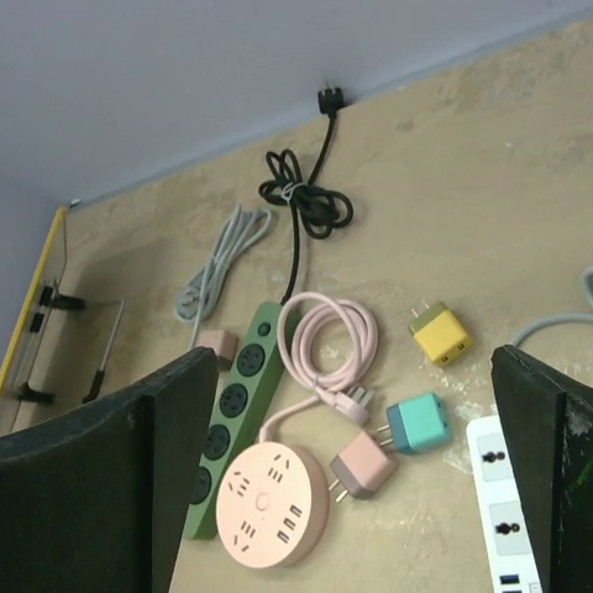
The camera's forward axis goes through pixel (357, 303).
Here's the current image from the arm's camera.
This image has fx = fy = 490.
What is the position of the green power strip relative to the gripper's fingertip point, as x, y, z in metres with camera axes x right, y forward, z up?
[-0.103, 0.354, -0.054]
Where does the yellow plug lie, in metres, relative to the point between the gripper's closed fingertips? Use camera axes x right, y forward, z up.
[0.073, 0.279, -0.011]
